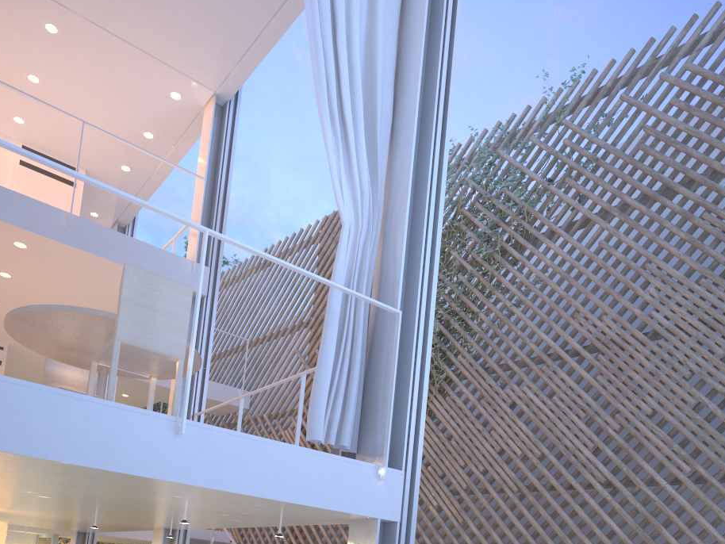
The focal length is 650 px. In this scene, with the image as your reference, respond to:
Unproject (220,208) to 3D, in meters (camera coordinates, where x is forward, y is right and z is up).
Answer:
(4.15, -0.82, 0.33)

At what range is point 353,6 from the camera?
2.59 m

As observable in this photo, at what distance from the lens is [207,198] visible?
4204 millimetres

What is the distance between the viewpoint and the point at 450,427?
4.17m

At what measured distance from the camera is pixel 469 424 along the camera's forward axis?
13.3ft

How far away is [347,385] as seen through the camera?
7.08ft

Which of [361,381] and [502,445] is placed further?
[502,445]

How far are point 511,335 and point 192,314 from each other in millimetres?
3083

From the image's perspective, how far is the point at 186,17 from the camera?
395 centimetres

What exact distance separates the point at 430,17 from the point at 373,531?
1.82 m

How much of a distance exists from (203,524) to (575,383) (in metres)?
2.15

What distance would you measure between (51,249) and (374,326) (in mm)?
2094

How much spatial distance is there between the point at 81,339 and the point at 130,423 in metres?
0.71

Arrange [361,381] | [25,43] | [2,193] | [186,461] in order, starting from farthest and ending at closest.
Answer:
[25,43] → [2,193] → [361,381] → [186,461]

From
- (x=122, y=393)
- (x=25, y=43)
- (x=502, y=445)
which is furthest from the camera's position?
(x=122, y=393)

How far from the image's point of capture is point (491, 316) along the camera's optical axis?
6254 mm

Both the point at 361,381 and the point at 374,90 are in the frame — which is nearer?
the point at 361,381

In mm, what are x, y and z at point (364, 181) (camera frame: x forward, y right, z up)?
(2419, 6, 270)

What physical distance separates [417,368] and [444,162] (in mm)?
730

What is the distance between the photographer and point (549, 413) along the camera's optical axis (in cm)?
368

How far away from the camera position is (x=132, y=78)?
4.35m

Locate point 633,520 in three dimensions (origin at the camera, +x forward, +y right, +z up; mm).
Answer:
(3067, 1358, -1165)

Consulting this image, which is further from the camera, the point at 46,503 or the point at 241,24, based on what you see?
the point at 241,24
